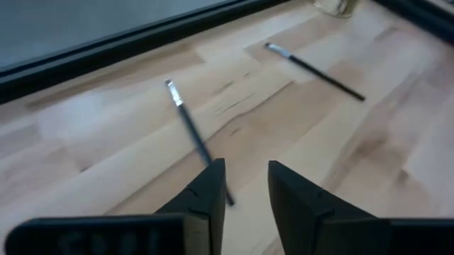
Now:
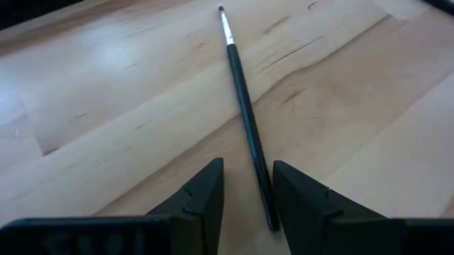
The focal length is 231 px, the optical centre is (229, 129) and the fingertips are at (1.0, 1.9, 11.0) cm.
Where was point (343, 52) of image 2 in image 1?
[265, 103]
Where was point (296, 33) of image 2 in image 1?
[237, 92]
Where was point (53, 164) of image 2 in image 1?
[87, 177]
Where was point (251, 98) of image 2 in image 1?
[207, 135]
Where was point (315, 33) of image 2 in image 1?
[248, 92]
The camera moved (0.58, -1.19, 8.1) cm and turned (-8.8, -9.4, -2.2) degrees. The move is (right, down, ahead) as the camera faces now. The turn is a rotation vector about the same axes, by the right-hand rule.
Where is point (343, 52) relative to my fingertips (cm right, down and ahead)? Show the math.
Same point in image 1: (265, 103)
Lens distortion: small
With the camera's turn undone = (265, 103) rotated by (8.8, 9.4, 2.2) degrees = (309, 66)
Shift in x = 309 - 343 = -34 px
Pixels from centre = 309 - 229 = 80 px
Depth = (focal length * move right - pixels from centre * move ahead) / shift = (231 * 0.58 - 80 * 8.1) / (-34) = (133.98 - 648) / (-34) = -514.02 / (-34) = 15.1 cm
Right of the camera ≈ 7.6 cm
Down from the camera ≈ -5.1 cm
Offset = (right, down, depth) - fingertips = (7.6, -5.1, 15.1) - (1.0, 1.9, 11.0) = (6.6, -7.0, 4.1) cm
Between the fingers? no
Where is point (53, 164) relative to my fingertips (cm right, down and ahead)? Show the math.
Same point in image 1: (87, 177)
Lens distortion: small
With the camera's turn undone = (87, 177) rotated by (8.8, 9.4, 2.2) degrees = (136, 134)
Shift in x = 136 - 53 = 83 px
Pixels from centre = 136 - 229 = -93 px
Depth = (focal length * move right - pixels from centre * move ahead) / shift = (231 * 0.58 - (-93) * 8.1) / 83 = (133.98 - (-753.3)) / 83 = 887.28 / 83 = 10.7 cm
Right of the camera = (x - centre x) * depth / focal length = (53 - 229) * 10.7 / 231 = -8.2 cm
Down from the camera = (y - centre y) * depth / focal length = (164 - 129) * 10.7 / 231 = 1.6 cm
Offset = (right, down, depth) - fingertips = (-8.2, 1.6, 10.7) - (1.0, 1.9, 11.0) = (-9.2, -0.3, -0.3) cm
Between the fingers? no
